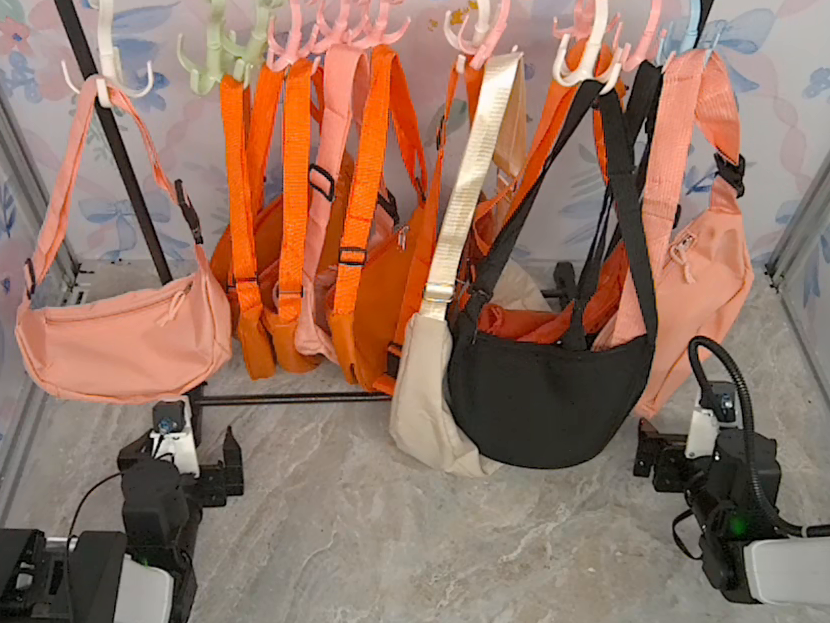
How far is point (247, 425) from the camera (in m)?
1.045
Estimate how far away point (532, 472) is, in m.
0.999
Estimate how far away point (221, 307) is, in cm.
91.8
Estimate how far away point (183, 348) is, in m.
0.939
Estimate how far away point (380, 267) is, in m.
1.024
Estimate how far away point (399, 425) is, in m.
0.928
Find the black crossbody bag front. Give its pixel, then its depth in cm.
(515, 401), 96.5 cm
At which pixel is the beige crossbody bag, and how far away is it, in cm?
(422, 423), 91.8 cm
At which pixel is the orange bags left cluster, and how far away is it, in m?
(325, 255), 0.872 m
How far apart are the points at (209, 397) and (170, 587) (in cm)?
41.2
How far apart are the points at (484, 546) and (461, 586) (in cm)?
5.8
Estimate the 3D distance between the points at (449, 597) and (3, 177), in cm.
85.3
